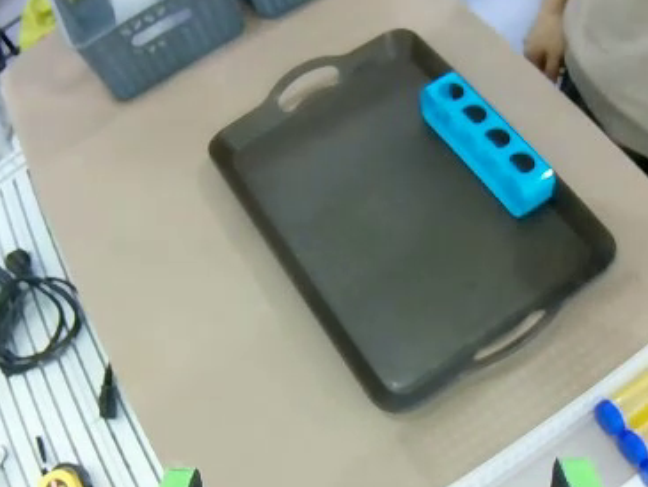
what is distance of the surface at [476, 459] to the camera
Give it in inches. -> 21.8
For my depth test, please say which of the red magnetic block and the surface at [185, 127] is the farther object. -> Not in view
